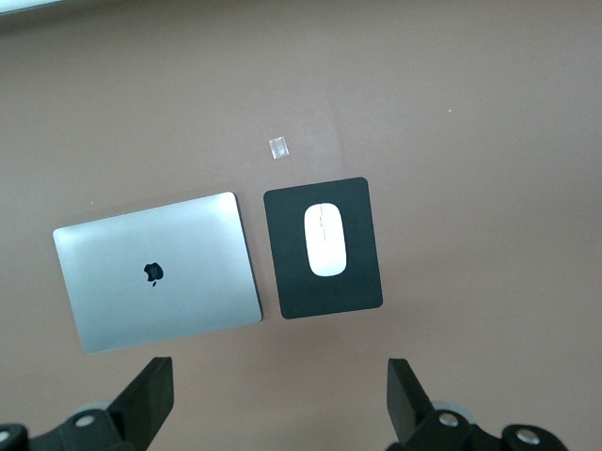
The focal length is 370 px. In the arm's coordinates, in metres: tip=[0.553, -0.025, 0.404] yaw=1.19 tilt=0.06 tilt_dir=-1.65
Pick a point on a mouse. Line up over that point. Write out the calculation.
Mouse: pixel (324, 235)
Spot straight below the gripper: (313, 241)
Offset right in the picture: about 0.018 m
Offset up in the picture: about 0.009 m
Picture right, in the arm's axes = (cos(yaw), sin(yaw)) = (cos(1.19), sin(1.19)) = (0.372, 0.928)
Picture up, in the arm's axes = (-sin(yaw), cos(yaw)) = (-0.928, 0.372)
Move = offset right * picture right + offset up * picture up = 0.018 * (0.372, 0.928) + 0.009 * (-0.928, 0.372) = (-0.002, 0.020) m
Goal = tip + move = (0.553, -0.025) + (-0.002, 0.020) = (0.551, -0.005) m
Distance to move = sqrt((-0.002)^2 + 0.020^2) = 0.02010 m
Lined up before the move (within 0.02 m)? 0.02010 >= 0.02, so no
